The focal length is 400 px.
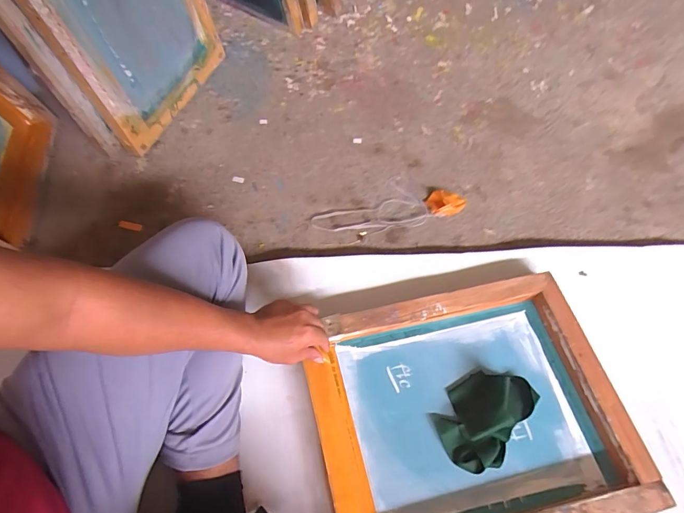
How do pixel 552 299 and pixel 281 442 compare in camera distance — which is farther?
pixel 552 299

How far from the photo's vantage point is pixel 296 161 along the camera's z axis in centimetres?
86.0

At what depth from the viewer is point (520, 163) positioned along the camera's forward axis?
905mm

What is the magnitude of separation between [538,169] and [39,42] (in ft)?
3.204

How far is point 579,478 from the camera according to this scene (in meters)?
0.624

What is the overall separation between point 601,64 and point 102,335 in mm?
1264

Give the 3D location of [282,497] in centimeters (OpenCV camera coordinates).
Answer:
(-9.0, 35.9, 58.3)

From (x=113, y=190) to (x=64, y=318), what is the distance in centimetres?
51.1

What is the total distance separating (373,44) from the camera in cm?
104.0

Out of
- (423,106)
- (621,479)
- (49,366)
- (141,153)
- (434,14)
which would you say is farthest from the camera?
(434,14)

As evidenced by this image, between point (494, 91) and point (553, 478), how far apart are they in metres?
0.818

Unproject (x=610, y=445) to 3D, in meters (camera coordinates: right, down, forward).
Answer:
(0.400, 0.284, 0.629)

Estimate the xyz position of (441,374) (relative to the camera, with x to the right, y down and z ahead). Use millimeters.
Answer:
(163, 197, 676)

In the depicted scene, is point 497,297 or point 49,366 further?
point 497,297

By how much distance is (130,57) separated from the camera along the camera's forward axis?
0.717 meters

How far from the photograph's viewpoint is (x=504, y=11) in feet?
3.712

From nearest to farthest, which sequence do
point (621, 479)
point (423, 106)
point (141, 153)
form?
point (621, 479)
point (141, 153)
point (423, 106)

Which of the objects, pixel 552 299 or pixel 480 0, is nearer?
pixel 552 299

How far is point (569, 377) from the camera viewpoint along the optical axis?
2.229ft

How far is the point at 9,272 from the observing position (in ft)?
1.010

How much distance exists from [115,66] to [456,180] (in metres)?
0.706

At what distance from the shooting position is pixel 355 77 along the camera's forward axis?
0.990 metres

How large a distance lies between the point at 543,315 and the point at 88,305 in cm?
70.1
